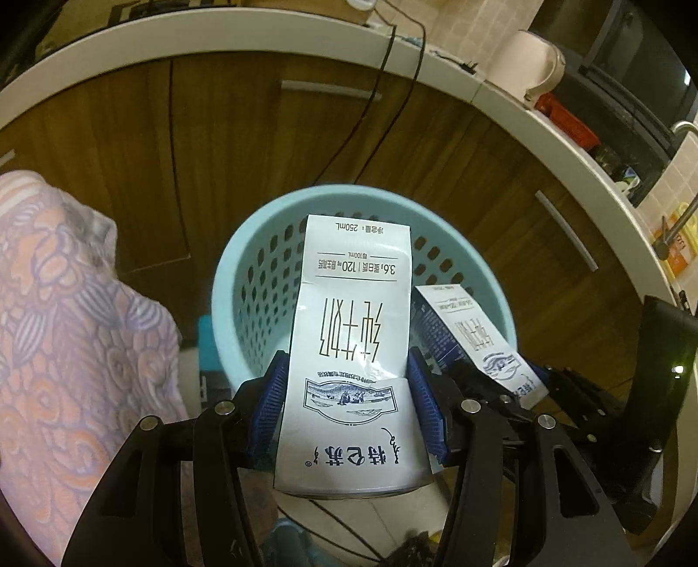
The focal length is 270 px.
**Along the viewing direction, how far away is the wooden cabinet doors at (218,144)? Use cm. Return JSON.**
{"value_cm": 27.6}

